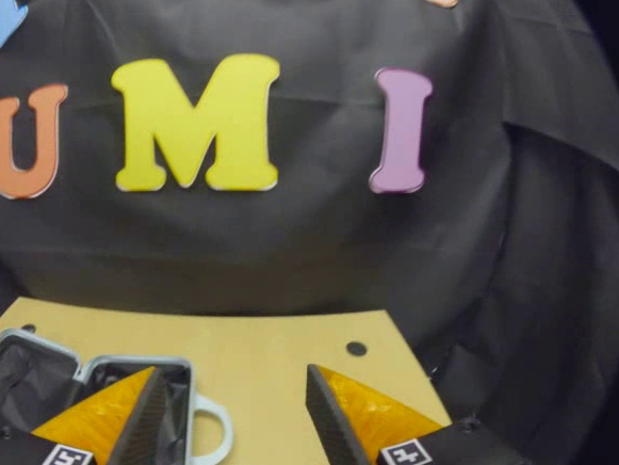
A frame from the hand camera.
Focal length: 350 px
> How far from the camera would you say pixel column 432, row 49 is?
About 68.3cm
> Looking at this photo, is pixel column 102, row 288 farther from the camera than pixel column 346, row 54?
Yep
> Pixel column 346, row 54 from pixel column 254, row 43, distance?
About 20.8cm
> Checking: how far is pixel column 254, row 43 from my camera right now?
About 61.7cm
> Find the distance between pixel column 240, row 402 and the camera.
About 56.7cm
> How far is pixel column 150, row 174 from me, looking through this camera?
About 68.4cm
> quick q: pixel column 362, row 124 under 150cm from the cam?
Yep
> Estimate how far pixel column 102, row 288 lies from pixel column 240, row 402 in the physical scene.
About 53.2cm
